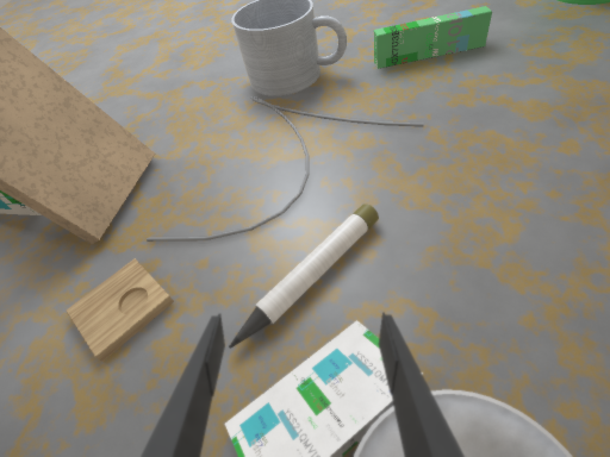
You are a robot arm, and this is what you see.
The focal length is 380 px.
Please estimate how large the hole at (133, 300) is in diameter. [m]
0.023 meters
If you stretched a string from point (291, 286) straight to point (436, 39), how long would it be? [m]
0.353 meters
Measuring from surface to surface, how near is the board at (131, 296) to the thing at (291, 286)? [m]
0.066 meters
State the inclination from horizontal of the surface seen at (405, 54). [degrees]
90 degrees
